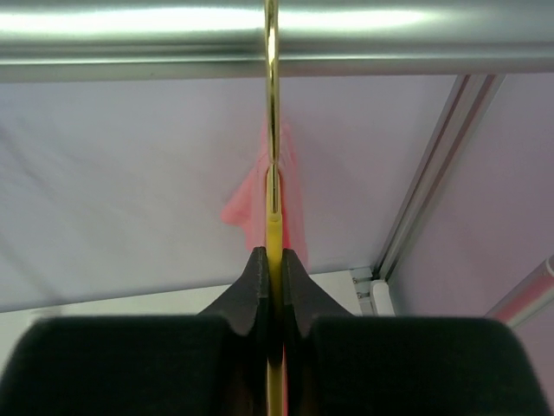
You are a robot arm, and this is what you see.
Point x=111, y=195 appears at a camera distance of 41.0 cm.
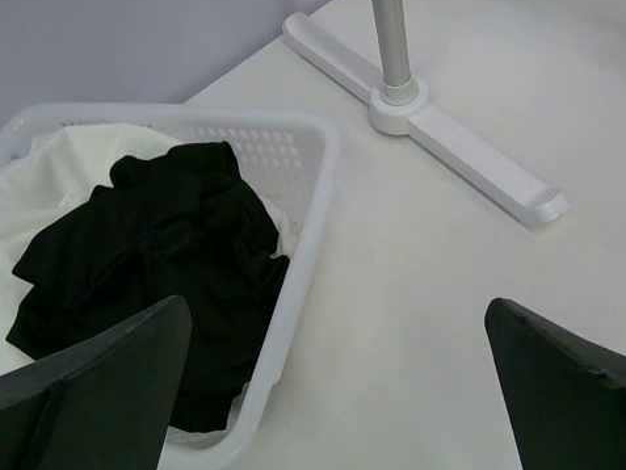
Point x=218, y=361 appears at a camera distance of 31.6 cm.
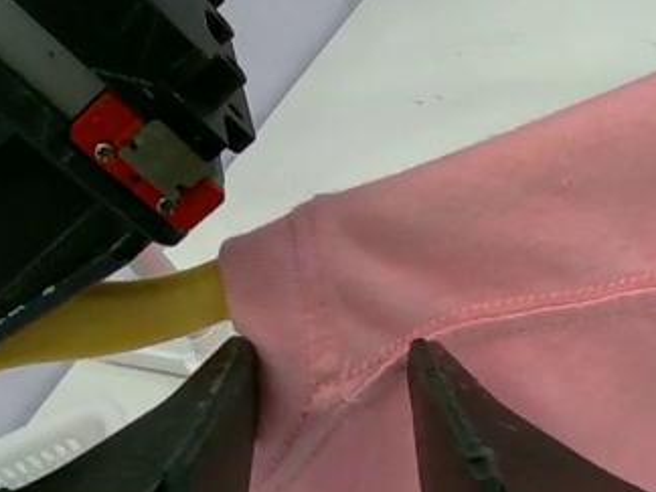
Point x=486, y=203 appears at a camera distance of 14.5 cm.
